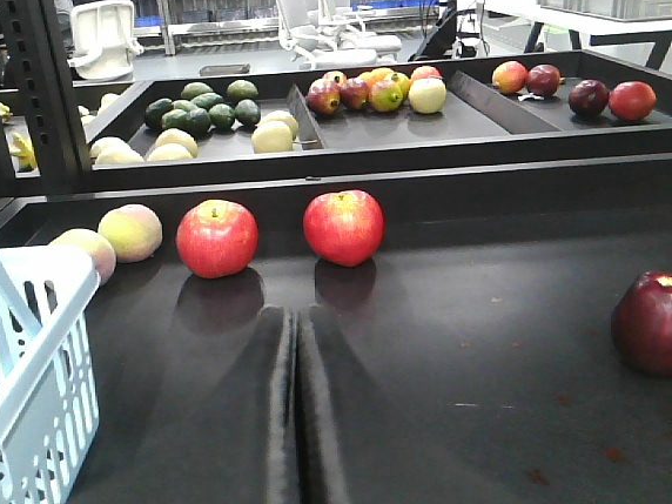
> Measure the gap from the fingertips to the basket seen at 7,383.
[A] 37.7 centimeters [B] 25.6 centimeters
B
